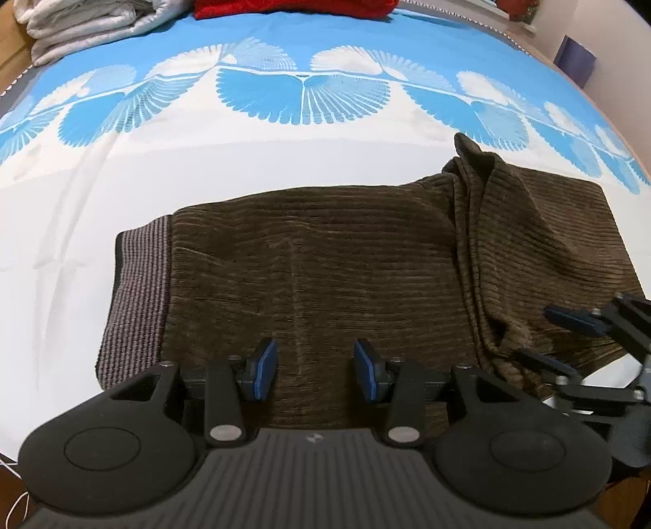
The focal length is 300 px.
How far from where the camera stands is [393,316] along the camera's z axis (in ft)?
0.690

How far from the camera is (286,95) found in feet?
1.223

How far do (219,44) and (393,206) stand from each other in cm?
53.2

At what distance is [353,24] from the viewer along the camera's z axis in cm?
58.8

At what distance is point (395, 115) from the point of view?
37.9 centimetres

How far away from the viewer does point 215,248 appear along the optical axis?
0.689 feet

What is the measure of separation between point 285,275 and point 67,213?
268 millimetres

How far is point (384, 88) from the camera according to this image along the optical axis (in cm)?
41.5

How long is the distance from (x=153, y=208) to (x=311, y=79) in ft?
1.032

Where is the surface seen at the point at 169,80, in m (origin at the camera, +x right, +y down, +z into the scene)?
(-0.243, -0.315, 0.380)

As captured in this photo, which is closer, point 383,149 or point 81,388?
point 81,388

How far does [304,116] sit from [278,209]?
193mm

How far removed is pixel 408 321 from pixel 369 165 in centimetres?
18.8

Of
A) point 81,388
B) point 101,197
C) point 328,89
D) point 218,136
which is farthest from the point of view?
point 328,89

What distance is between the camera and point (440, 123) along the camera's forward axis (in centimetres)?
38.7

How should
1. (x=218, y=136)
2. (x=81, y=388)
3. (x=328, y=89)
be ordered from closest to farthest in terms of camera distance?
(x=81, y=388) < (x=218, y=136) < (x=328, y=89)

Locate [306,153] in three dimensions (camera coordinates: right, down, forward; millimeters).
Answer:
(-13, -132, 317)

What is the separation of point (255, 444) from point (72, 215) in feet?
1.098

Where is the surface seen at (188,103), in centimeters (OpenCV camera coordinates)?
(-18.1, -23.6, 34.9)

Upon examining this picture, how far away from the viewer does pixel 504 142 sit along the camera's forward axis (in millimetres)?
397

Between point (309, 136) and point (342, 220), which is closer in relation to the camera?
point (342, 220)

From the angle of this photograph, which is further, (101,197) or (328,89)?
(328,89)

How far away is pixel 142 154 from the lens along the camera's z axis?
0.296 m
